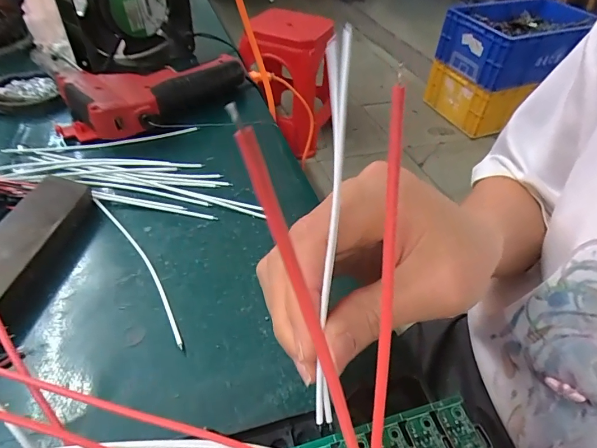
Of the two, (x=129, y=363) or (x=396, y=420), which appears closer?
(x=396, y=420)

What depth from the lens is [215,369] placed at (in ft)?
0.637

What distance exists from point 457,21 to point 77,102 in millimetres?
1736

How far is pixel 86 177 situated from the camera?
0.292 meters

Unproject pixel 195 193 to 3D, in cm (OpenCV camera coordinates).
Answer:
(-7.3, -2.2, 28.4)

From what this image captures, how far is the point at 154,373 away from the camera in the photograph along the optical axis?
0.191m

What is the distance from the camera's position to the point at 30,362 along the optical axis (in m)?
0.192

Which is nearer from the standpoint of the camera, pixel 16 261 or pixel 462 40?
pixel 16 261

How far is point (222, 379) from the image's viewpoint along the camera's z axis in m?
0.190

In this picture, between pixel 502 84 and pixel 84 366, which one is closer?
pixel 84 366

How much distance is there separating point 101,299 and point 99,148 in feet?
0.499

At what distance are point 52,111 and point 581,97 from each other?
0.422 metres

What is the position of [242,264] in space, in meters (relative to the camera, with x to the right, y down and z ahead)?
(-0.034, 0.024, 0.242)

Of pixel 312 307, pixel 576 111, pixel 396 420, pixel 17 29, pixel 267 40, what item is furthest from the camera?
pixel 267 40

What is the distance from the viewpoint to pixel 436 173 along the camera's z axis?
171.7 centimetres

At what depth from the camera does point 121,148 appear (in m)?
0.325

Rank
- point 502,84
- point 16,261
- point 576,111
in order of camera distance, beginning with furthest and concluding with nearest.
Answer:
1. point 502,84
2. point 576,111
3. point 16,261

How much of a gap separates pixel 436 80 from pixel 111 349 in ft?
6.330

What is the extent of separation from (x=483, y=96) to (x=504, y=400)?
1705 mm

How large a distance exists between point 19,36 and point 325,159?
1207 mm

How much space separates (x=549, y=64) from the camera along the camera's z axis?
64.05 inches

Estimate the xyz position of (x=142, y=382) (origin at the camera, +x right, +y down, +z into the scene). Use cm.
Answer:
(-7.3, 7.5, 18.7)

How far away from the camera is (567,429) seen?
213mm
